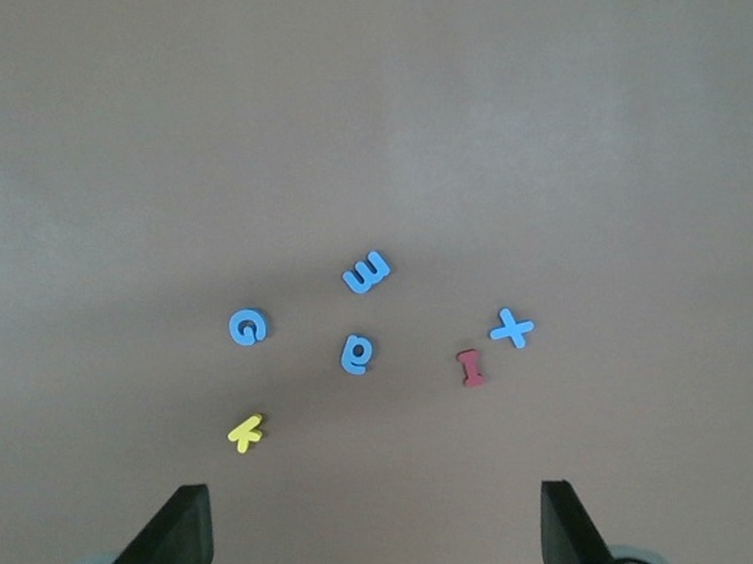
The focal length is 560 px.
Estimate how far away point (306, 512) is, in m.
0.517
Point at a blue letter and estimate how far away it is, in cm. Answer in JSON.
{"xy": [360, 280], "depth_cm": 48.9}
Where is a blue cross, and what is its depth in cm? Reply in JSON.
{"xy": [512, 328], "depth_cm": 48.8}
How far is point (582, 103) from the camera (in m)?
0.471
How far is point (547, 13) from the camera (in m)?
0.462
